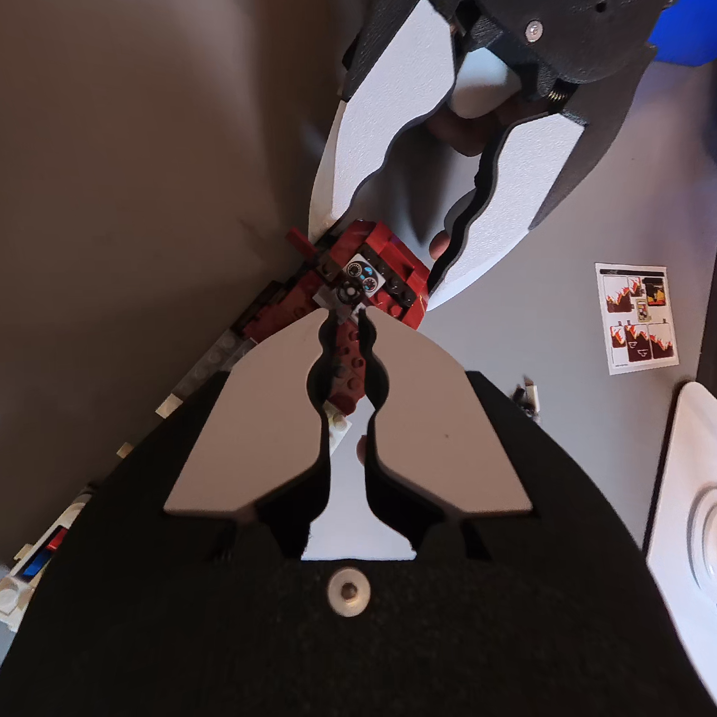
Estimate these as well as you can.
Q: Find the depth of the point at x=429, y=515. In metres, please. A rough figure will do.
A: 0.07 metres
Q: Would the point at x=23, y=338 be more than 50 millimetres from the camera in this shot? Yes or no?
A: Yes
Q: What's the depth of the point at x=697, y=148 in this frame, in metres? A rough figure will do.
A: 0.36 metres
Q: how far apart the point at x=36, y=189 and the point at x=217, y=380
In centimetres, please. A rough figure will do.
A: 11 centimetres
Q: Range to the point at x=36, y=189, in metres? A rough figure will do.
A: 0.13 metres
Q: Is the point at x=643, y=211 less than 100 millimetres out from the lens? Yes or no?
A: No
